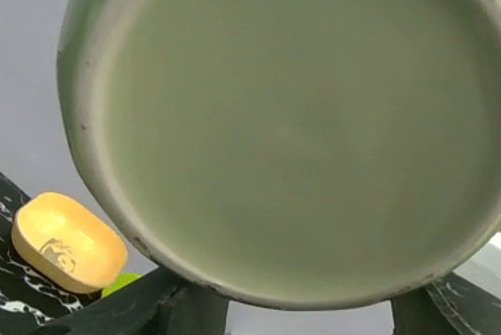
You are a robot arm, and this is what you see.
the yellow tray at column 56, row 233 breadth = 143 millimeters
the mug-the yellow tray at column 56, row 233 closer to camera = the mug
